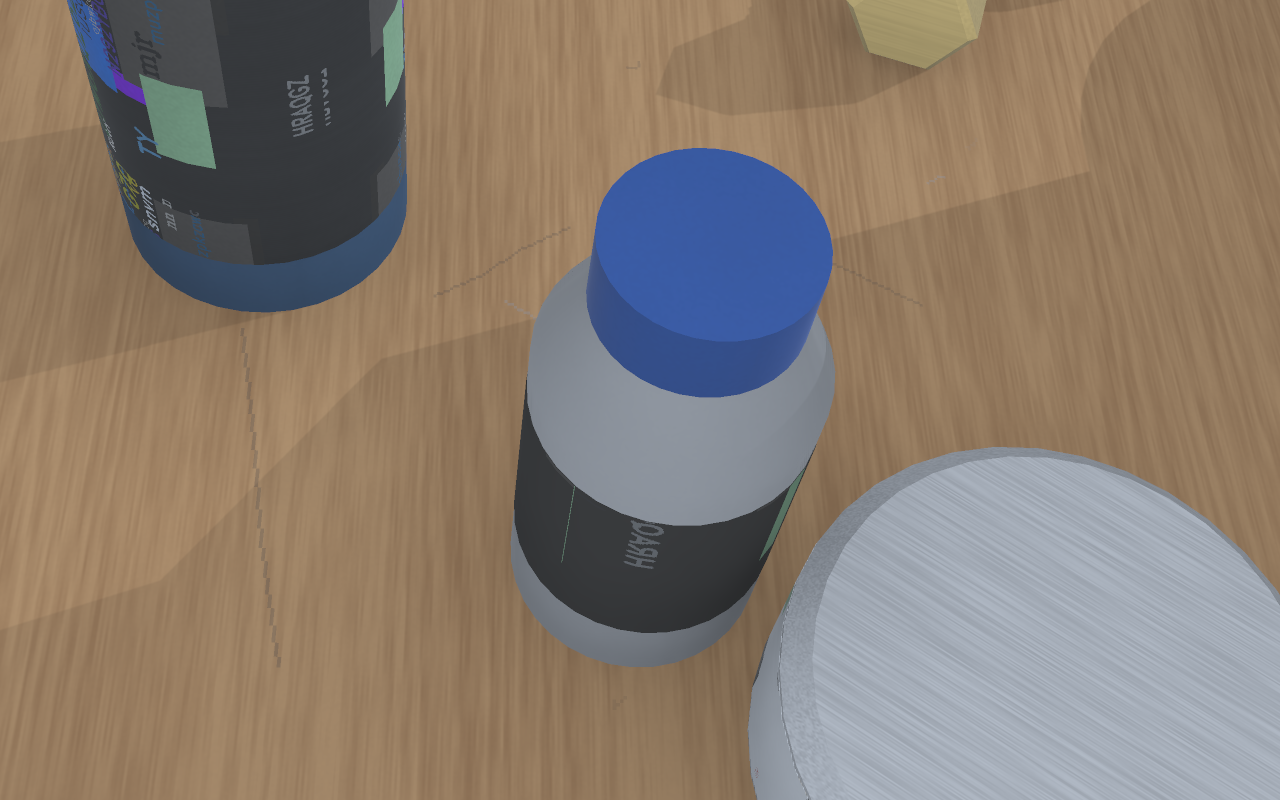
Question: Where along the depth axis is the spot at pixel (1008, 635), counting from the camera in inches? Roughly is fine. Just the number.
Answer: 9

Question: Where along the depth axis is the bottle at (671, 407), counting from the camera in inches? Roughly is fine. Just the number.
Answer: 8

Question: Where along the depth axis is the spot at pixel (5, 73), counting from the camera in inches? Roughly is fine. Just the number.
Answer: 12

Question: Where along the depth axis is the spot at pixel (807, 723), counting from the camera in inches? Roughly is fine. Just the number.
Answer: 9

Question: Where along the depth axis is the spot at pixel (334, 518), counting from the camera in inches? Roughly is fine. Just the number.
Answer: 10

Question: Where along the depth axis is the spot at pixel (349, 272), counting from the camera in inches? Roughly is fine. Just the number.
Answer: 11

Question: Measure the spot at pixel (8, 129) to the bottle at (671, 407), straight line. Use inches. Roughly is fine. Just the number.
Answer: 7

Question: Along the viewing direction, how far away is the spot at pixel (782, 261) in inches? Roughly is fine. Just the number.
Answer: 8

